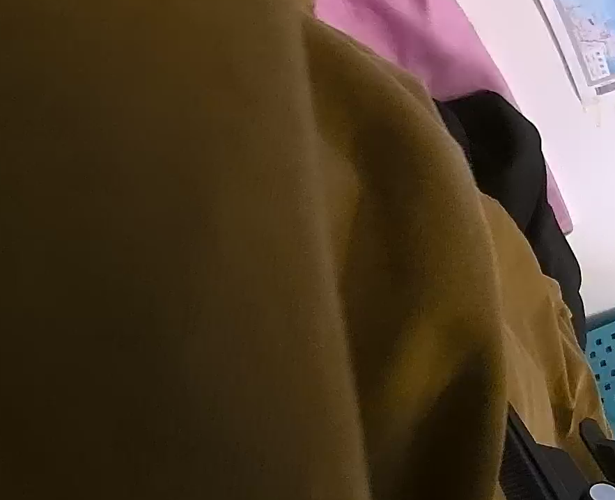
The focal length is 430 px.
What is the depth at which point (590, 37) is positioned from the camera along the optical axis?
0.32 meters

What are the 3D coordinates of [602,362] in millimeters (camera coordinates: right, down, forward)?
(611, 219, 720)

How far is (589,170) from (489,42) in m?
0.24

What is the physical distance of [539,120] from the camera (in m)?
0.43

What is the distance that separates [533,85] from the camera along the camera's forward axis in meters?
0.39

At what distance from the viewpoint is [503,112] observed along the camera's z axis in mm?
367

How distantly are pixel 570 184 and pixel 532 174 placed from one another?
0.642ft

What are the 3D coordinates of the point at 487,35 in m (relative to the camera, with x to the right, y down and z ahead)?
(0.165, -0.214, 0.355)

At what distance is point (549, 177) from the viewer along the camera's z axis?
1.582ft

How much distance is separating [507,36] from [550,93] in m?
0.09

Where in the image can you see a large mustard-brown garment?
(163,297)

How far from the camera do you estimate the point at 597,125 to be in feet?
1.33

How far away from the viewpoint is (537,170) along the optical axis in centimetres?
36.1

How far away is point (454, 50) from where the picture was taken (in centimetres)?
35.9
